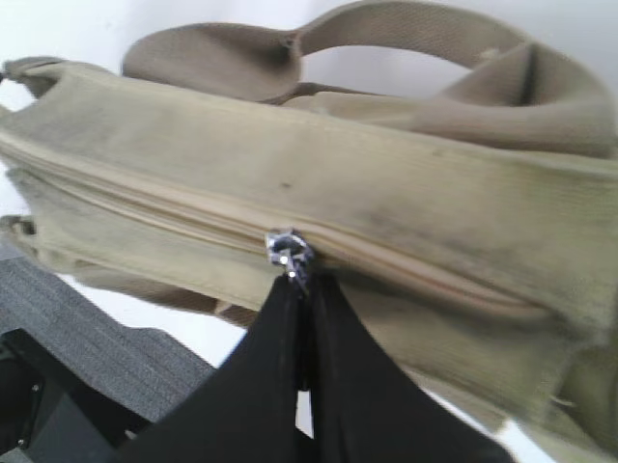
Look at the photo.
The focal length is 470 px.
depth reading for the point at (x=81, y=335): 56.6 inches
camera depth of the point at (x=350, y=422): 2.5 inches
farthest of the point at (x=217, y=13) and the point at (x=413, y=60): the point at (x=217, y=13)
